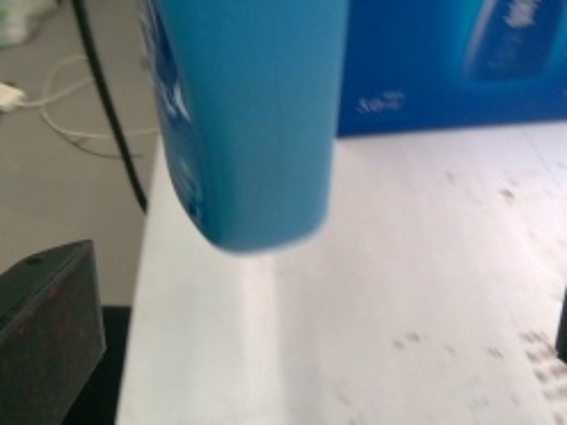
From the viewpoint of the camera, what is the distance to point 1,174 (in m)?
1.443

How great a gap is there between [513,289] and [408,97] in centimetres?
16.3

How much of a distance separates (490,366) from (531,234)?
109 millimetres

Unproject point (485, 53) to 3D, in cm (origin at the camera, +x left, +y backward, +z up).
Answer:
(-14.6, -36.0, 11.4)

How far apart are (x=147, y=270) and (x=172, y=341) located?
0.056m

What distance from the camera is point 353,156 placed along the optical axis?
15.34 inches

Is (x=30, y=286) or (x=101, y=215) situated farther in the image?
(x=101, y=215)

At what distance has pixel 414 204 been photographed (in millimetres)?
352

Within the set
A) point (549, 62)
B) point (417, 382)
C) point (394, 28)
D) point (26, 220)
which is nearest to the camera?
point (417, 382)

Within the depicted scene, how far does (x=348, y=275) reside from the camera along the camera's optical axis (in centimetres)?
31.1

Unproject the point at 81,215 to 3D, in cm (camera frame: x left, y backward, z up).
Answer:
(53.5, -131.2, -1.0)

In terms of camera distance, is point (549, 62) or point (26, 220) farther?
point (26, 220)

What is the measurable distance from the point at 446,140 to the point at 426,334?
0.182 m

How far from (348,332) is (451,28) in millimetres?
219

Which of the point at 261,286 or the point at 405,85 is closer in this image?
the point at 261,286

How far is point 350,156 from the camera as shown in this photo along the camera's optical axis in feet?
1.278

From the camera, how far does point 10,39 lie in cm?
199.9

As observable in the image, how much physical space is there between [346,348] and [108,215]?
45.15 inches

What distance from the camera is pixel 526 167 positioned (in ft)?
1.235

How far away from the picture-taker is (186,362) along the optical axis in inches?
10.75

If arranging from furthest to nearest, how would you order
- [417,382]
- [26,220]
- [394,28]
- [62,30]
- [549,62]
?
[62,30], [26,220], [549,62], [394,28], [417,382]

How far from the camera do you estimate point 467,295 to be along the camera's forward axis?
0.299m

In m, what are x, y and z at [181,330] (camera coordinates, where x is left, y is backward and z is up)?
(0.059, -0.287, -0.069)
